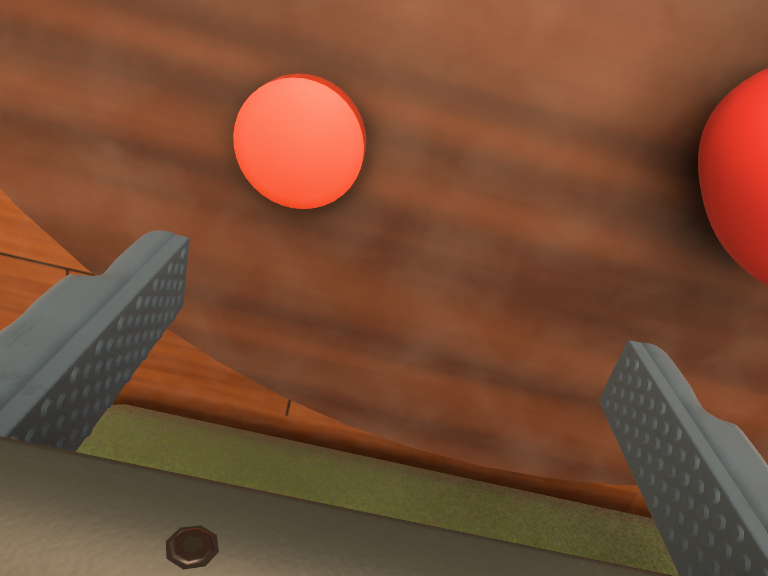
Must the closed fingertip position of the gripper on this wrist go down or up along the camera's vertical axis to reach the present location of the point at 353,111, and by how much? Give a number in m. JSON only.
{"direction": "up", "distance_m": 0.087}

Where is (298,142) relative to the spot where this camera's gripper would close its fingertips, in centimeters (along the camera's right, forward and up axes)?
(-4.4, 11.7, 7.4)

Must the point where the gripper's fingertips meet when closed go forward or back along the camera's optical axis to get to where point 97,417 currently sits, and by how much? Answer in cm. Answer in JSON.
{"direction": "back", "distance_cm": 4.2}

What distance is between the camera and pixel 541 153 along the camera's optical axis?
287 millimetres

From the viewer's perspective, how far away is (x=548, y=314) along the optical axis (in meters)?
0.33

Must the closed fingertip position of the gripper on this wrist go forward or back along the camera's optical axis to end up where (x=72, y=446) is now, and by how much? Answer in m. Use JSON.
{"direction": "back", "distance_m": 0.051}

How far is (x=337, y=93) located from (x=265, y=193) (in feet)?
0.19

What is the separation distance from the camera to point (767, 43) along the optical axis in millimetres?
261

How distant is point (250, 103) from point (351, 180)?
2.20 inches

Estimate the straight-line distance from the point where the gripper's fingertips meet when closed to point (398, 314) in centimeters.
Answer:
17.9

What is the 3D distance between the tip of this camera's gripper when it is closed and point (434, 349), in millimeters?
191

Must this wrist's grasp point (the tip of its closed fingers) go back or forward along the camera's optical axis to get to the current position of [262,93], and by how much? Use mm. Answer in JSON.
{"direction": "forward", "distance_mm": 110}

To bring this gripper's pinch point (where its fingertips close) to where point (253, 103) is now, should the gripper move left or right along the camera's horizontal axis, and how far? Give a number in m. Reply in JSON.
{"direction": "left", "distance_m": 0.063}

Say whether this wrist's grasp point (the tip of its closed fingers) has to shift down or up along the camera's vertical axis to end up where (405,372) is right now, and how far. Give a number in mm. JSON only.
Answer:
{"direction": "down", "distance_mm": 40}

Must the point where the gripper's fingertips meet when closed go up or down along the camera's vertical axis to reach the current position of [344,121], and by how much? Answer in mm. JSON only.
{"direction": "up", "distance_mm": 82}

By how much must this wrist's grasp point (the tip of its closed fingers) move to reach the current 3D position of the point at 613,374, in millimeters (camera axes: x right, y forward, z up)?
(54, 2, -14)

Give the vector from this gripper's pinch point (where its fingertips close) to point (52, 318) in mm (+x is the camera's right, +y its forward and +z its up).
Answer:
(-62, -50, 4)

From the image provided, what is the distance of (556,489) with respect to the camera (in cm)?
137.9

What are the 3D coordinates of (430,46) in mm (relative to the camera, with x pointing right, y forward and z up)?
(21, 268, 108)

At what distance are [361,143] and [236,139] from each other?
0.06m
